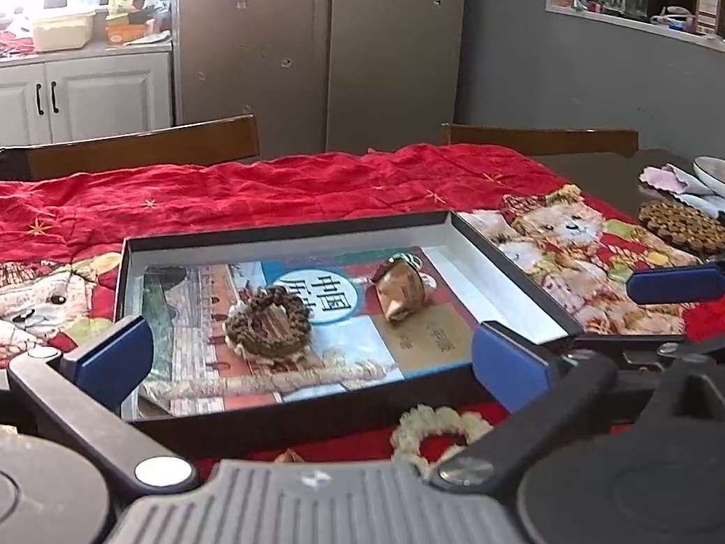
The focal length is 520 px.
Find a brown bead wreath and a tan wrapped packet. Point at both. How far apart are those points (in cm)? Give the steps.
Brown bead wreath: pixel (267, 327), depth ≈ 36.6 cm
Tan wrapped packet: pixel (400, 292), depth ≈ 39.4 cm
Offset across the image ≈ 10.2 cm
Depth offset = 39.4 − 36.6 = 2.8 cm
Straight-line distance = √(offset across the image² + depth offset²) = √(10.2² + 2.8²) = 10.6 cm
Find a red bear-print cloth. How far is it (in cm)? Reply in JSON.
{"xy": [186, 194], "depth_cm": 60.0}
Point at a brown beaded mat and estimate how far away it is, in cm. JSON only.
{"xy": [682, 223], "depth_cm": 59.7}
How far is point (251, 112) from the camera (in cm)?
150.8
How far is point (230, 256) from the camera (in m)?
0.46
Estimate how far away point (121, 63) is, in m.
1.67
